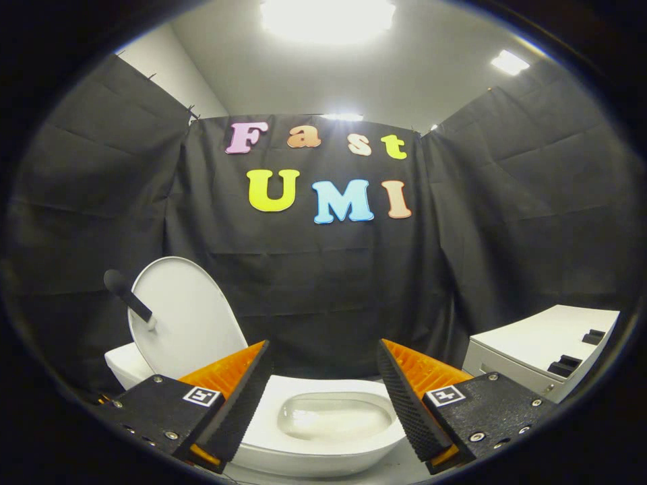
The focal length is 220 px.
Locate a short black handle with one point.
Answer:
(129, 295)

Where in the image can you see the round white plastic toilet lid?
(183, 316)

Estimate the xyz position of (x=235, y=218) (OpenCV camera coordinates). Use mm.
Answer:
(-477, -152, 1128)

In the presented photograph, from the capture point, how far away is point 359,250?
1194 mm

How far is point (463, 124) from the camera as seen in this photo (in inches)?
40.65

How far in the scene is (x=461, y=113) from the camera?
1.017m

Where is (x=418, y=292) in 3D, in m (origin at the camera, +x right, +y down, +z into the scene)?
(0.561, 0.336, 1.185)

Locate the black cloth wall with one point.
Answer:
(325, 289)

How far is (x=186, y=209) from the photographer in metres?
1.046

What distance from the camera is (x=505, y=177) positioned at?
0.792m

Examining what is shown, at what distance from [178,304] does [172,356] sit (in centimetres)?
11.2

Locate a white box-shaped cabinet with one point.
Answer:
(533, 349)

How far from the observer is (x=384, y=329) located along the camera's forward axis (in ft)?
3.627

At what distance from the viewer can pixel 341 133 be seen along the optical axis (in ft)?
4.577

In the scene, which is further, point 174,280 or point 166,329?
point 174,280

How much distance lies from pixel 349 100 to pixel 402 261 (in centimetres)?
236.7

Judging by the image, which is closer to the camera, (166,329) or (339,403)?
(166,329)

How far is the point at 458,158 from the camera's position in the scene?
3.660 ft

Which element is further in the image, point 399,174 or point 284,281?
point 399,174

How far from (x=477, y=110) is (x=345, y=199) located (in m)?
1.147

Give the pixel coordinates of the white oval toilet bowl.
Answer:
(332,431)

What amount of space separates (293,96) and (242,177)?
76.74 inches
